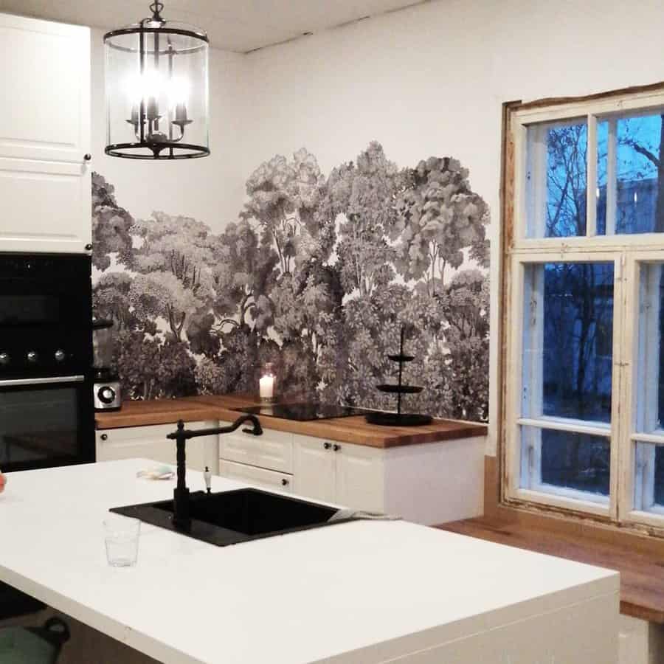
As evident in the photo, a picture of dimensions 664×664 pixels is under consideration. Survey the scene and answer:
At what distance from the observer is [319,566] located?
223 centimetres

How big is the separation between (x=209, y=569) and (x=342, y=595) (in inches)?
13.5

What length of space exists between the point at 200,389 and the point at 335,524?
3.08 m

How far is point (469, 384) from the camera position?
4449 mm

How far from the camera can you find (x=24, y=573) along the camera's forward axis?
7.22 ft

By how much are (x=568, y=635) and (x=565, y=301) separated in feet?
7.30

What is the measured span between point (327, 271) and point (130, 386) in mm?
1205

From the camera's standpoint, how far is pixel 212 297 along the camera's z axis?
5621 millimetres

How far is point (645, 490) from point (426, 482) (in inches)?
34.8

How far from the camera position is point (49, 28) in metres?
4.44

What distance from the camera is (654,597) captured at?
309 cm

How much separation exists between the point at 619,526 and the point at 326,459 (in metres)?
1.24

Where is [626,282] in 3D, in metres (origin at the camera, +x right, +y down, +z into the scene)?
(1.11, -0.19, 3.80)

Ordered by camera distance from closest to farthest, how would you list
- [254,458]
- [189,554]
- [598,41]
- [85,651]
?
[189,554]
[85,651]
[598,41]
[254,458]

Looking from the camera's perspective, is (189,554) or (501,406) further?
(501,406)

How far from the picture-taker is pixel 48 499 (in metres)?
2.94

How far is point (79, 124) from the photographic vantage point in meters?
4.57

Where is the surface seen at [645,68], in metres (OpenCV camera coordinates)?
(1.15, -0.97, 3.71)

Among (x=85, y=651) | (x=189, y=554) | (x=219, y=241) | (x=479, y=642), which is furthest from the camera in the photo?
(x=219, y=241)

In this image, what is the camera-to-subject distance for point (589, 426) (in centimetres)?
402

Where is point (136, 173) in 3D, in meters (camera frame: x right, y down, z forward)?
(-1.02, -0.83, 5.30)

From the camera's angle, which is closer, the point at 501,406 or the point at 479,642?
the point at 479,642

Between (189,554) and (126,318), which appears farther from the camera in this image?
(126,318)
